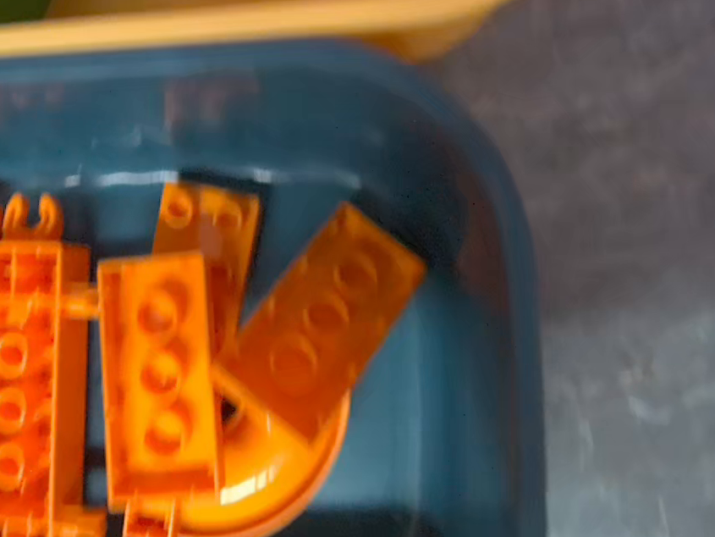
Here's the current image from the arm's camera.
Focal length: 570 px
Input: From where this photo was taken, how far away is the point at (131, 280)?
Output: Its depth is about 6.3 in.
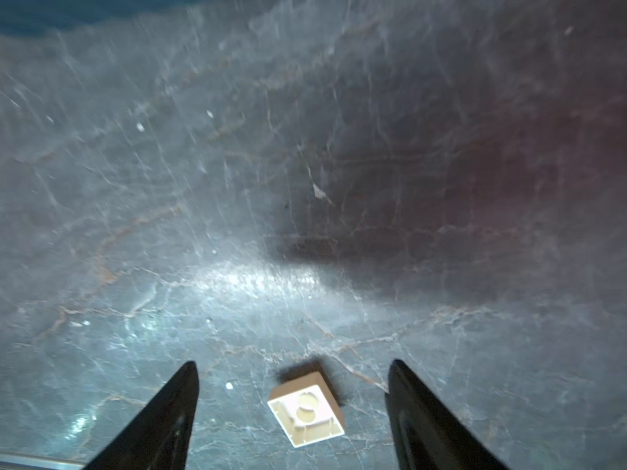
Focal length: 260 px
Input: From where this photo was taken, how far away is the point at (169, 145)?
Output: Its depth is about 5.0 in.
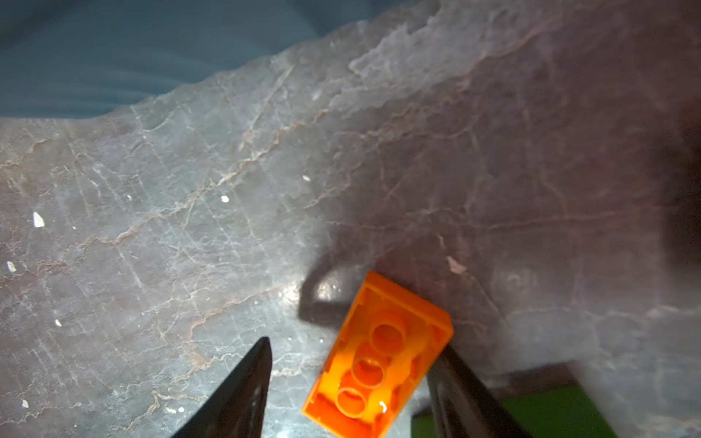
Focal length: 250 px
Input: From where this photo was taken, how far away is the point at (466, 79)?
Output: Its depth is about 2.9 in.
